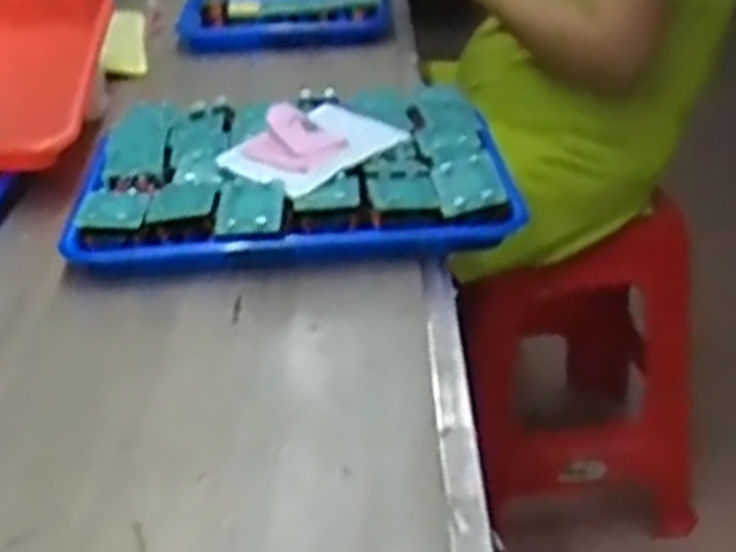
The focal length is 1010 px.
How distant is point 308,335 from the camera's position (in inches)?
26.59

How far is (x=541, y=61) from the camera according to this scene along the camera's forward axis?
1439 millimetres

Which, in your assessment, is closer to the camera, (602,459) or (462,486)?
(462,486)

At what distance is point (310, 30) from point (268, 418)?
0.848m

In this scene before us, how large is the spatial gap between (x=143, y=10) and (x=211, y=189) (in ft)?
2.606

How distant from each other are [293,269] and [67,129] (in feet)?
0.843

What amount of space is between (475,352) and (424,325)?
110.2cm

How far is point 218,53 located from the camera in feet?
4.389

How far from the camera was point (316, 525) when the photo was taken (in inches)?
19.87

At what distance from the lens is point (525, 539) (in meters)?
1.574

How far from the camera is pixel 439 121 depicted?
897 mm

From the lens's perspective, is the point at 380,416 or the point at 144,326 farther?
the point at 144,326

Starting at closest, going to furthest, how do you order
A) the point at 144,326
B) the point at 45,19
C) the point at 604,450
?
1. the point at 144,326
2. the point at 45,19
3. the point at 604,450

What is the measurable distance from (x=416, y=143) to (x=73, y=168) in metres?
0.339

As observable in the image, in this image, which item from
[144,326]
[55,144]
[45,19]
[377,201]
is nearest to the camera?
[144,326]

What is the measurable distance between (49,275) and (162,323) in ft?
0.406

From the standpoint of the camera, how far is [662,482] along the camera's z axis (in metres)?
1.519

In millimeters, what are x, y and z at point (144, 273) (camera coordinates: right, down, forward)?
(-163, -1, 737)

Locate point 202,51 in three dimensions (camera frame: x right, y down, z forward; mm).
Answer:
(-219, -296, 1336)

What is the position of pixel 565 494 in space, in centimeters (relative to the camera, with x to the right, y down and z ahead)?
(29.7, 32.8, 152.9)

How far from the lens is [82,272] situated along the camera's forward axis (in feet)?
2.434

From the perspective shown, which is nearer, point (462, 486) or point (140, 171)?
point (462, 486)

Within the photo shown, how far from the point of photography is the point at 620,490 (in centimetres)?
152.1
